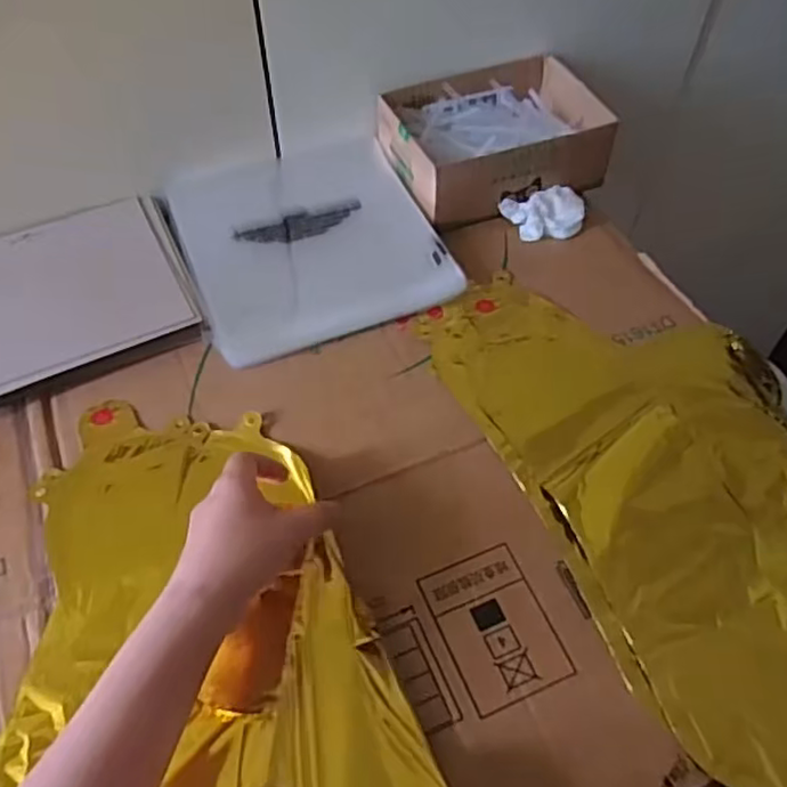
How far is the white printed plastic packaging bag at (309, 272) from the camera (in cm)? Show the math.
Opposite edges: (195, 283), (422, 210)
True size ≈ 20.4 cm
Size in the image = √((422 - 195)² + (283 - 210)²) = 238 px
Focal length ≈ 740 px
Distance = focal length × true size / size in the image = 740 × 20.4 / 238 = 63.4 cm
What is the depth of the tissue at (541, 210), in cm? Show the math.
Opposite edges: (505, 219), (583, 200)
True size ≈ 7.1 cm
Size in the image = √((583 - 505)² + (219 - 200)²) = 80 px
Distance = focal length × true size / size in the image = 740 × 7.1 / 80 = 65.7 cm
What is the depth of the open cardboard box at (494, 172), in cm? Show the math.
Opposite edges: (391, 166), (609, 108)
True size ≈ 21.0 cm
Size in the image = √((609 - 391)² + (166 - 108)²) = 226 px
Distance = focal length × true size / size in the image = 740 × 21.0 / 226 = 68.8 cm
